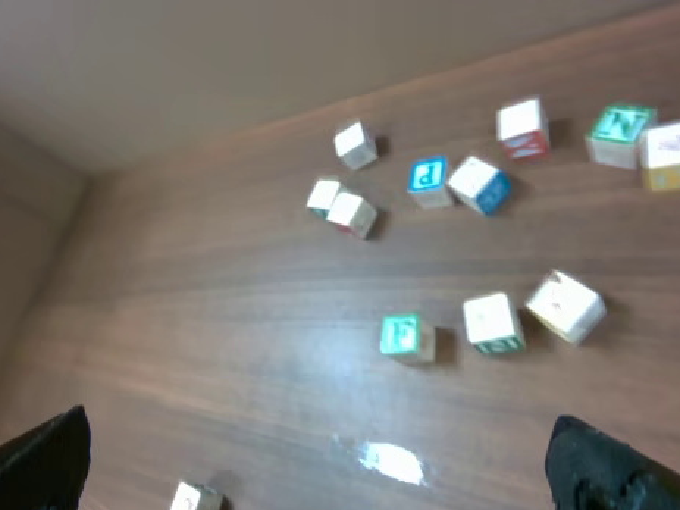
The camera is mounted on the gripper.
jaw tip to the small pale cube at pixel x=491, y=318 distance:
24.5 centimetres.
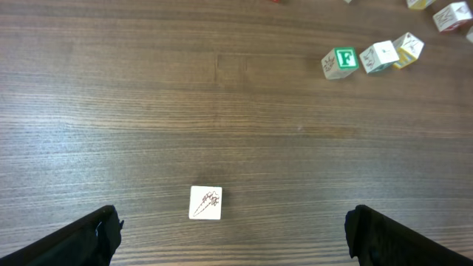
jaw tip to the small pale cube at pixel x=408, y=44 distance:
36.0 centimetres.
